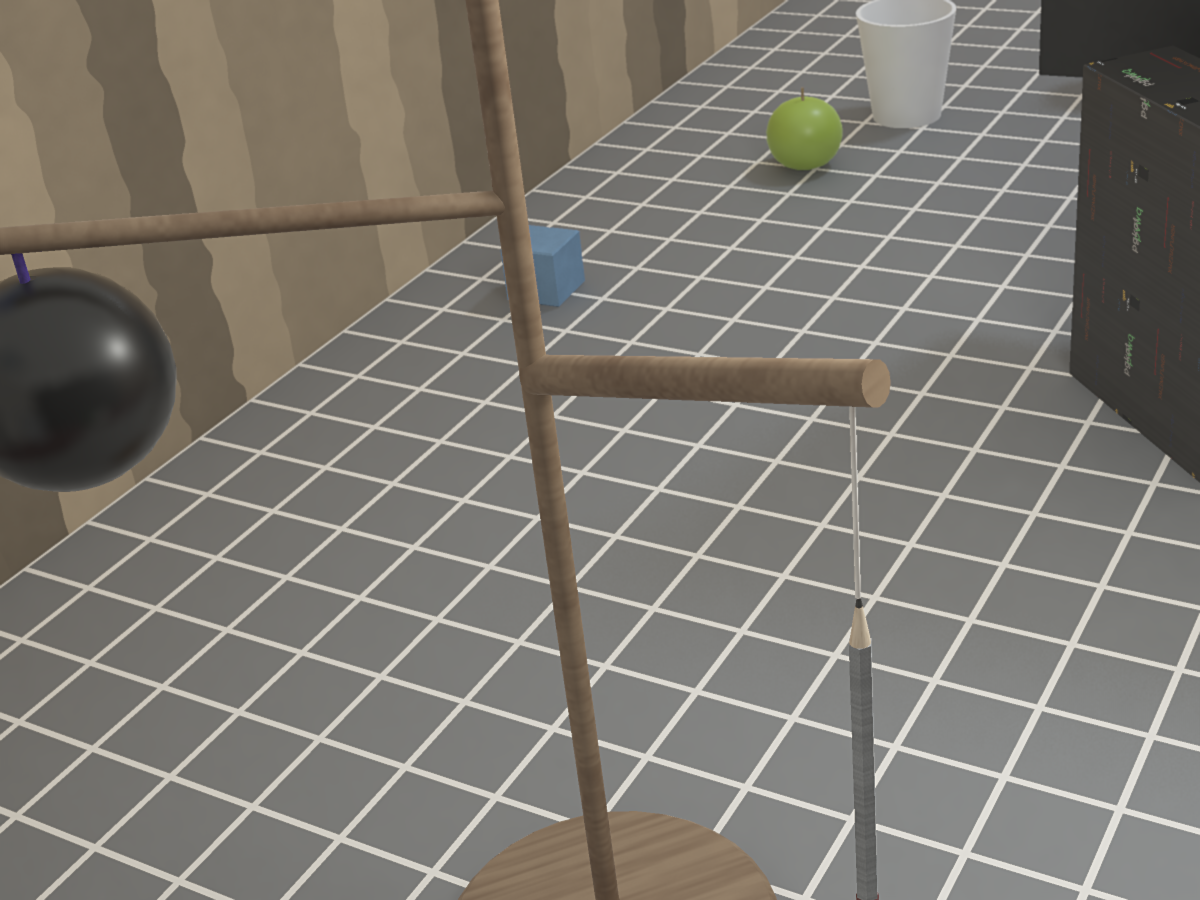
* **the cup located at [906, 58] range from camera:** 139.1 cm.
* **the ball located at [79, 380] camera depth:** 48.1 cm.
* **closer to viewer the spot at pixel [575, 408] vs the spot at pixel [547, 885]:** The spot at pixel [547, 885].
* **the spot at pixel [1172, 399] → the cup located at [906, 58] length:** 53.0 cm.
